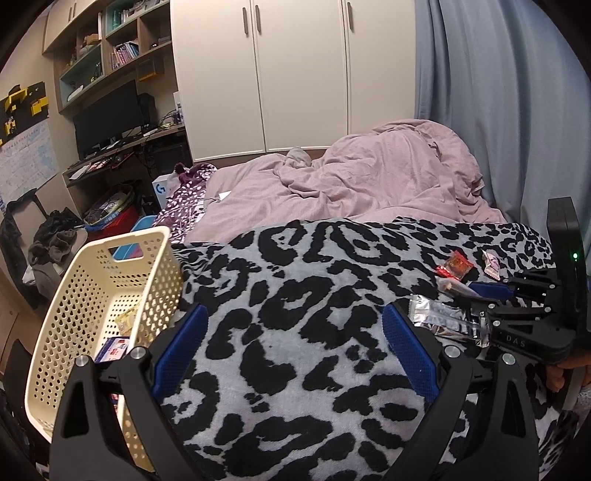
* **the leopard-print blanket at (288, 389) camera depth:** 15 centimeters
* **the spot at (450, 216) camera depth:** 55 centimeters
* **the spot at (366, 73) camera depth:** 88 centimeters
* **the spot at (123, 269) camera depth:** 27 centimeters
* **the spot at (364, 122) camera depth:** 106 centimeters
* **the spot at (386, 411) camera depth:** 13 centimeters
